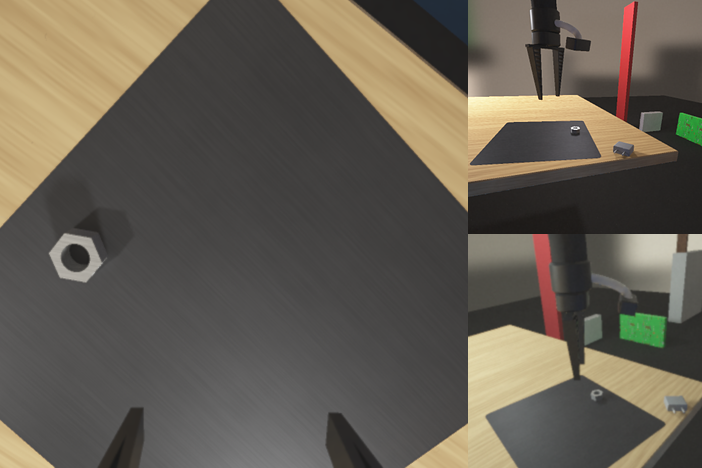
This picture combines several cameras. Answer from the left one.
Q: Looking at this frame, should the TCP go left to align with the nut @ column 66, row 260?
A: Yes
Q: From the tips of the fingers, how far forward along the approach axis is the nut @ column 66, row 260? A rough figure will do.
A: Roughly 4 in
